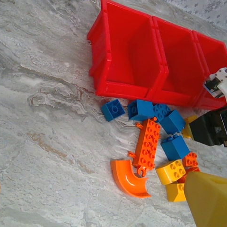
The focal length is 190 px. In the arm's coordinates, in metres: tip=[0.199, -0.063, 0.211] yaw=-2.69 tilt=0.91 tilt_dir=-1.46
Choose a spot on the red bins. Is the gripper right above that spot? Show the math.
Red bins: at (128, 89)
Where the gripper would land: (35, 187)
Gap right in the picture: about 0.144 m
Gap up in the picture: about 0.168 m
Picture right, in the arm's axes = (cos(yaw), sin(yaw)) = (cos(-2.69), sin(-2.69)) = (-0.900, -0.436)
Picture up, in the arm's axes = (-sin(yaw), cos(yaw)) = (0.436, -0.900)
Move = gap right * picture right + gap up * picture up = 0.144 * (-0.900, -0.436) + 0.168 * (0.436, -0.900) = (-0.056, -0.214) m
Goal = tip + move = (0.199, -0.063) + (-0.056, -0.214) = (0.143, -0.277) m
Length of the move = sqrt((-0.056)^2 + (-0.214)^2) = 0.221 m
Lined up (within 0.02 m)? 0.221 >= 0.02, so no
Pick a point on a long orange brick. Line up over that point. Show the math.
Long orange brick: at (147, 144)
Where the gripper would land: (35, 187)
Gap right in the picture: about 0.194 m
Gap up in the picture: about 0.076 m
Picture right, in the arm's axes = (cos(yaw), sin(yaw)) = (cos(-2.69), sin(-2.69)) = (-0.900, -0.436)
Picture up, in the arm's axes = (-sin(yaw), cos(yaw)) = (0.436, -0.900)
Move = gap right * picture right + gap up * picture up = 0.194 * (-0.900, -0.436) + 0.076 * (0.436, -0.900) = (-0.141, -0.153) m
Goal = tip + move = (0.199, -0.063) + (-0.141, -0.153) = (0.058, -0.216) m
Length of the move = sqrt((-0.141)^2 + (-0.153)^2) = 0.208 m
Lined up before moving (within 0.02 m)? 0.208 >= 0.02, so no
